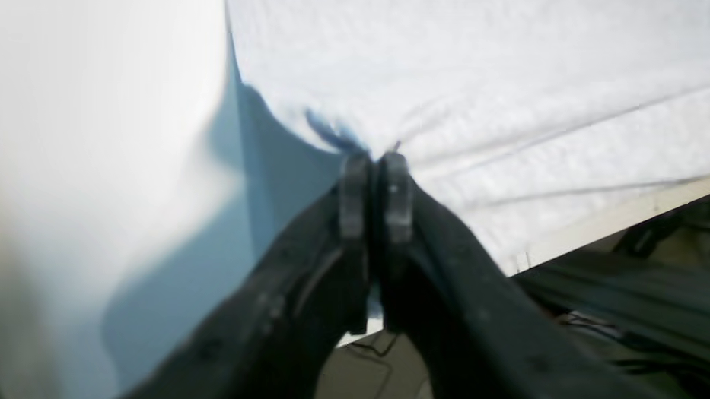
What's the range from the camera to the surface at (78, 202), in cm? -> 20.4 cm
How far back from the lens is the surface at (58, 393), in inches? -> 8.0 in
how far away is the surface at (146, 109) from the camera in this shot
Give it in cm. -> 20.8 cm
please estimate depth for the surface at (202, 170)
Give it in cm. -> 21.7 cm
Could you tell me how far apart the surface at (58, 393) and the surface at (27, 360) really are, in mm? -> 22 mm
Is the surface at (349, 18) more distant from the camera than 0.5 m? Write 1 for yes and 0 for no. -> 0
